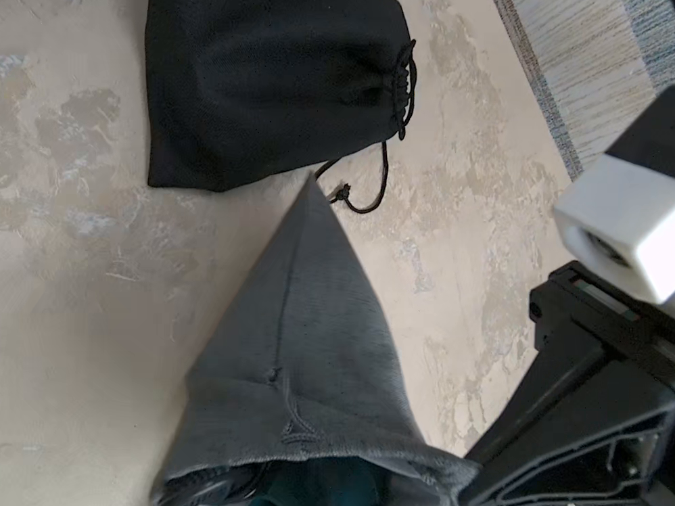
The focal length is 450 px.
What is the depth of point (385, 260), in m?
0.434
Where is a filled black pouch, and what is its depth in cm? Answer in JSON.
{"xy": [261, 63], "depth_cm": 29.6}
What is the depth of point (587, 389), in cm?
17.4
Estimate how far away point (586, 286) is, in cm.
20.1
